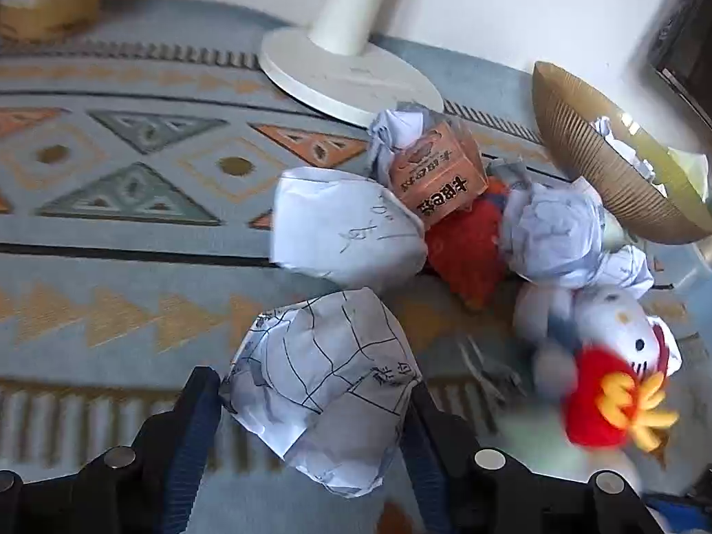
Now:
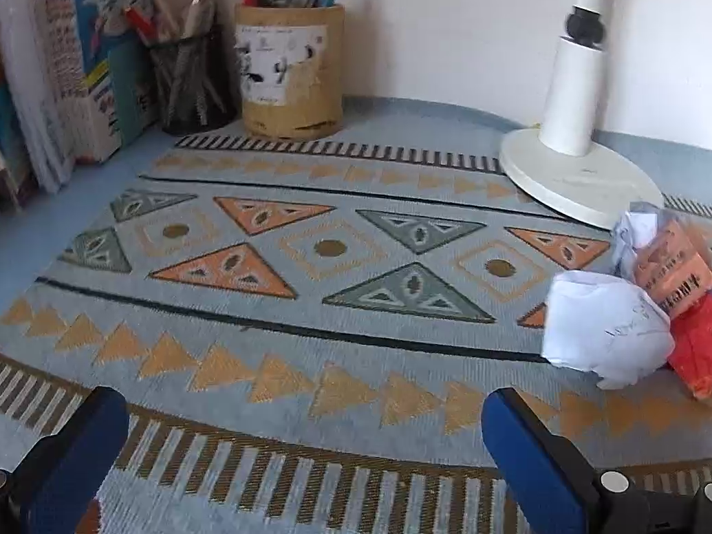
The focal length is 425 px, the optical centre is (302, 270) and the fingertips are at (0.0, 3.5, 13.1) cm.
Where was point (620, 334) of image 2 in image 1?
[357, 237]
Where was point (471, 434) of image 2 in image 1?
[187, 351]
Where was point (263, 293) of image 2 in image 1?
out of view
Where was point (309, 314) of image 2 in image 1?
[20, 229]
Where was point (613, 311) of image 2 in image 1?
[348, 211]
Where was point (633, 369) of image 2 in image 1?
[376, 276]
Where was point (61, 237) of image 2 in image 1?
out of view
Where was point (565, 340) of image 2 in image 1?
[295, 243]
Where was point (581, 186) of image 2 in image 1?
[347, 84]
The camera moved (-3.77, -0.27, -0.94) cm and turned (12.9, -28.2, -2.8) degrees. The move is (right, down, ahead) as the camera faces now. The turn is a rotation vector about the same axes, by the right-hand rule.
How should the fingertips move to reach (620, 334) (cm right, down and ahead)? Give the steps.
In image 1: (357, 237)
Lens distortion: too large to triangulate
Depth: about 13.7 cm
Right of the camera: about 13.0 cm
Down from the camera: about 2.6 cm
Offset = (right, down, depth) - fingertips = (13.0, 2.6, 13.7) - (0.0, 3.5, 13.1) = (13.0, -0.9, 0.6) cm
Would the fingertips close on that exact spot? no
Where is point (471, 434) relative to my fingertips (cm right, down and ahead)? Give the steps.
In image 1: (187, 351)
Lens distortion: too large to triangulate
Depth: about 14.9 cm
Right of the camera: about 6.7 cm
Down from the camera: about 6.5 cm
Offset = (right, down, depth) - fingertips = (6.7, 6.5, 14.9) - (0.0, 3.5, 13.1) = (6.7, 3.0, 1.8) cm
Would the fingertips close on that exact spot? no
